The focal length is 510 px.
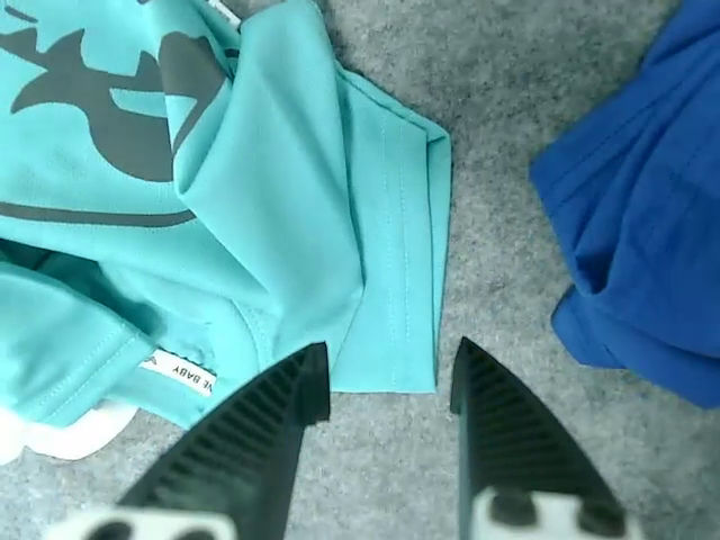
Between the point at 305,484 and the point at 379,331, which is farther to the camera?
the point at 305,484

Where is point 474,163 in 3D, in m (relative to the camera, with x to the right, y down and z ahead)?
(0.044, -0.041, 0.193)

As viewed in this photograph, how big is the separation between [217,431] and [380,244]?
0.388ft

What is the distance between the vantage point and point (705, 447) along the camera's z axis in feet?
0.715

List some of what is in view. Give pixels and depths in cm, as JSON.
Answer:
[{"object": "blue shirt", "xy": [641, 213], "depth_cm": 18.1}]

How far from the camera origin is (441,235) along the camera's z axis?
200 millimetres

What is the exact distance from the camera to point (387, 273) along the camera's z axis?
205 millimetres

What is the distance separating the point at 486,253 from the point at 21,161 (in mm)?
165

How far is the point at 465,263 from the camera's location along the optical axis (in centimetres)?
20.5

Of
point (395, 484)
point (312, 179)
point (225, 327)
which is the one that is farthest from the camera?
point (395, 484)

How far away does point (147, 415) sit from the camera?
23.5 cm

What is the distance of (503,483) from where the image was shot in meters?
0.082

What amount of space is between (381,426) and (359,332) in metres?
0.048

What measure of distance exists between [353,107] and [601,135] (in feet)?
0.296

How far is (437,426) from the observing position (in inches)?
8.86

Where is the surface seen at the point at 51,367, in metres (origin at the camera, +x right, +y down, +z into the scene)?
(-0.115, 0.036, 0.190)

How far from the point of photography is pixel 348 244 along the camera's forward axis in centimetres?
19.3

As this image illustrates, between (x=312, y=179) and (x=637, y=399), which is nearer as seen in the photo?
(x=312, y=179)
